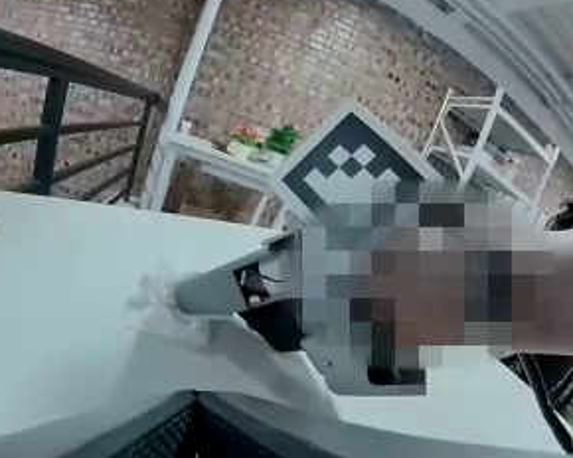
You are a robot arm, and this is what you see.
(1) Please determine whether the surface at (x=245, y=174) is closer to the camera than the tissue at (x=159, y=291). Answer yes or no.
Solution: no
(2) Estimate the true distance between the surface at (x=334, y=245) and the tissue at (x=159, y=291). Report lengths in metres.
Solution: 0.162
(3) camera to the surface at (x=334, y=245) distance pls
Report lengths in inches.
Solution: 6.1
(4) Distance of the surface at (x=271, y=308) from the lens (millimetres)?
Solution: 196
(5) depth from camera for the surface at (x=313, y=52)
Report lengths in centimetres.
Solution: 229.5
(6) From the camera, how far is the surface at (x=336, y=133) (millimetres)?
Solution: 159
